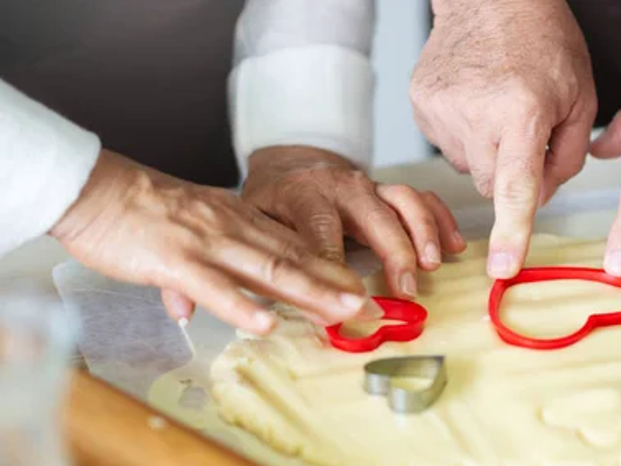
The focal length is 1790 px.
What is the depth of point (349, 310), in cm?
79.0
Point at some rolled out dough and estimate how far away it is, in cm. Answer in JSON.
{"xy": [542, 392], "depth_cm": 77.0}
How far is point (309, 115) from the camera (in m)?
0.97
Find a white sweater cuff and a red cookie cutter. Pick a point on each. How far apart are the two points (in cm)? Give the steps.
White sweater cuff: at (304, 102), depth ~ 97.0 cm
Red cookie cutter: at (565, 276), depth ~ 85.6 cm
Difference in the image plane ~ 16.8 cm
Depth difference = 97.0 - 85.6 = 11.4 cm
Straight-line distance = sqrt(difference in the image plane**2 + depth difference**2) = sqrt(16.8**2 + 11.4**2) = 20.3 cm
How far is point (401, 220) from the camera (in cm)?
88.2
